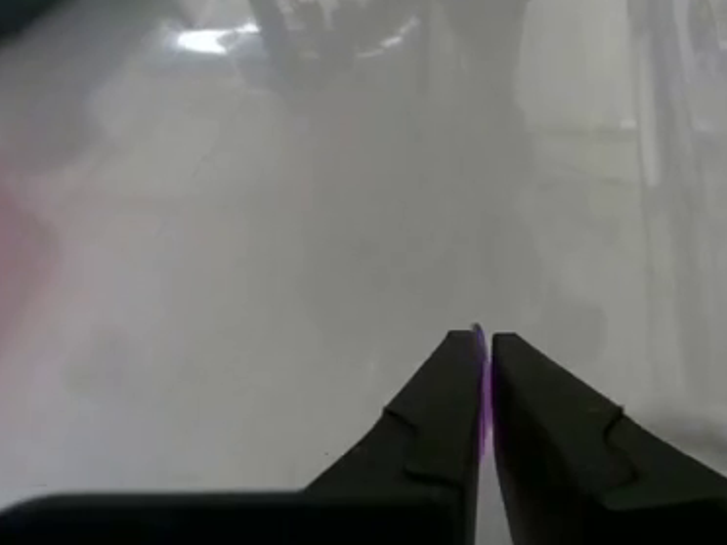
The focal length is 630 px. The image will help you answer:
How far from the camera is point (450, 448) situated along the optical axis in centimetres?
6.6

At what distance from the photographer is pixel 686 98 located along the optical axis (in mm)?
185

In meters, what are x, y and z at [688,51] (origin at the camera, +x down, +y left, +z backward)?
(-0.075, -0.110, -0.201)

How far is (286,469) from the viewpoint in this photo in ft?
0.427

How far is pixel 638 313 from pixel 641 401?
0.023m

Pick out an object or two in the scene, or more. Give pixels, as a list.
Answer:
- purple trinket (485,395)

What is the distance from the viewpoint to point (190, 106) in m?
0.229

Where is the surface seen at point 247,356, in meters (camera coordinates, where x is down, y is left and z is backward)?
(0.019, 0.026, -0.151)

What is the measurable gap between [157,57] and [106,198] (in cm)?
8.5

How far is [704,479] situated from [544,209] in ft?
0.374

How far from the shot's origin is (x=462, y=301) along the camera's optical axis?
14.9cm

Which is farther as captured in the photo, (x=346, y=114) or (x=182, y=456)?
(x=346, y=114)

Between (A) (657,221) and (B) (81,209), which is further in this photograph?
(B) (81,209)

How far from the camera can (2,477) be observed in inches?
5.57

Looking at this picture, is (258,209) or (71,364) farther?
(258,209)

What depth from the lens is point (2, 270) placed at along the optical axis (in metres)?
0.186

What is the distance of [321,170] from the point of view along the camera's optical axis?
191 millimetres

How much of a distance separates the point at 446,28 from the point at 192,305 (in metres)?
0.145
